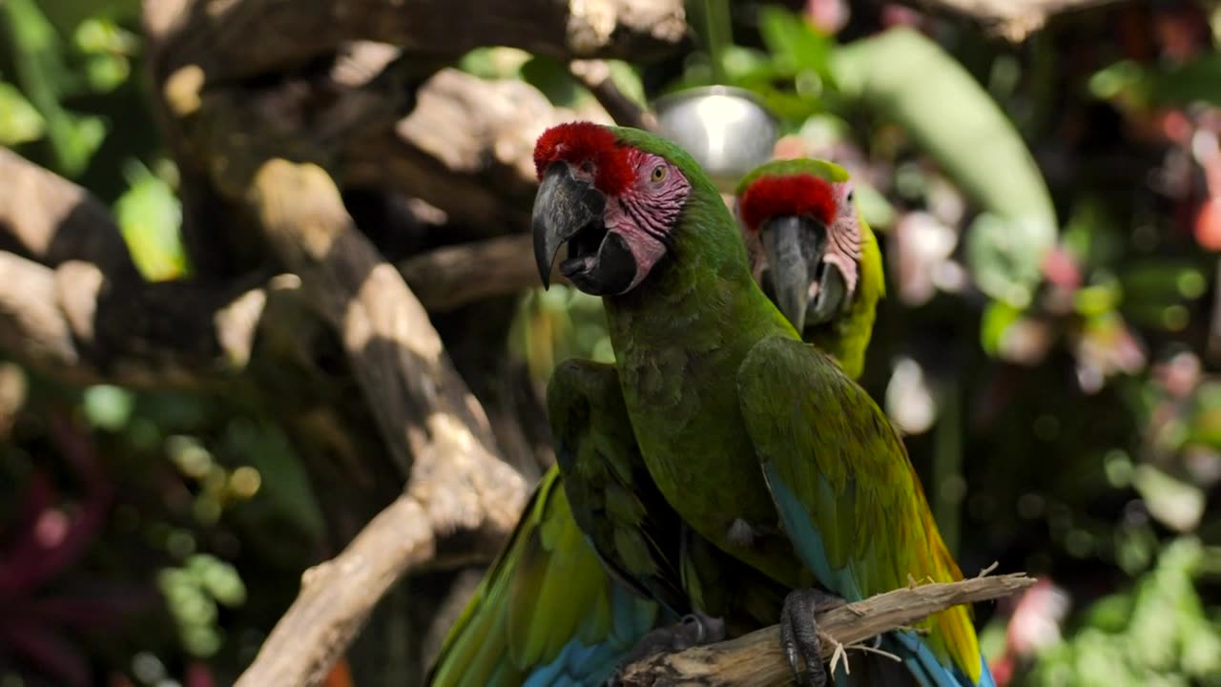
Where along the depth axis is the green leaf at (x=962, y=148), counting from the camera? Depth: 2.16 metres.
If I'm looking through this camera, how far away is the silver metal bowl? About 1.66 metres.
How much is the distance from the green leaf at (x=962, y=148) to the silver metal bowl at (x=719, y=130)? I get 0.58 metres.
